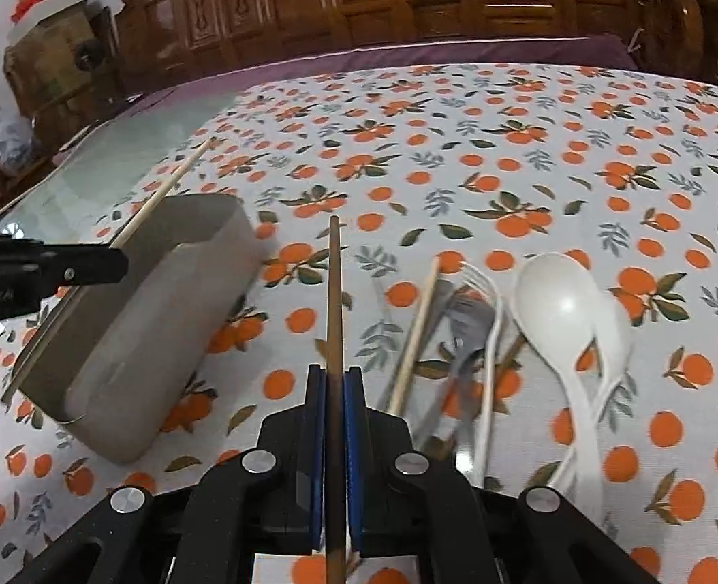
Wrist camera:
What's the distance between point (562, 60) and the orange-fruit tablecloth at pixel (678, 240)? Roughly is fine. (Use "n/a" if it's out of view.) 78 cm
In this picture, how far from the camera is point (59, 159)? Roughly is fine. 132 cm
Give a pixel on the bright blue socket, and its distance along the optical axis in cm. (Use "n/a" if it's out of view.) n/a
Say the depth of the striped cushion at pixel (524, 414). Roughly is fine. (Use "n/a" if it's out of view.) n/a
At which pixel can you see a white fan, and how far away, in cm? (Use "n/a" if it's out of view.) n/a
